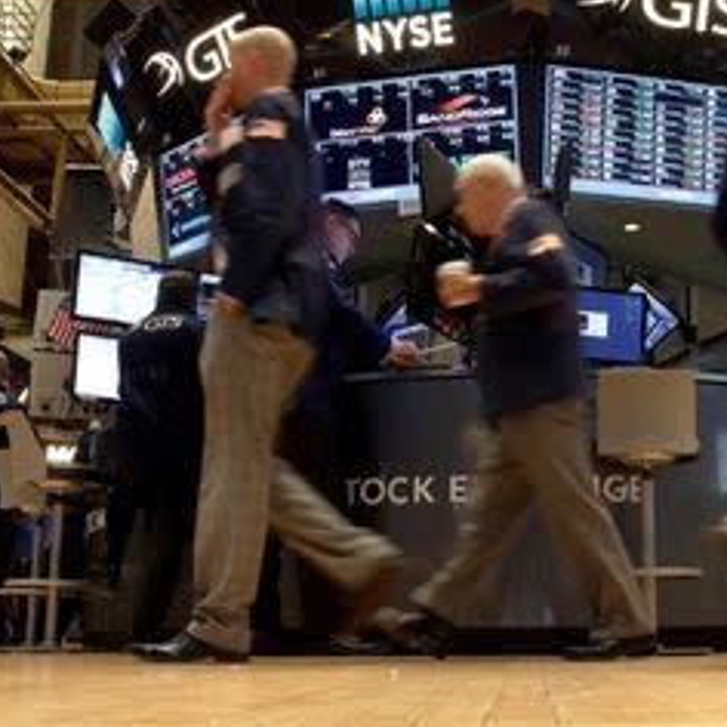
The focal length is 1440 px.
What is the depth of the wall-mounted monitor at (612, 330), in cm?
620.7
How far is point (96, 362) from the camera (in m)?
7.203
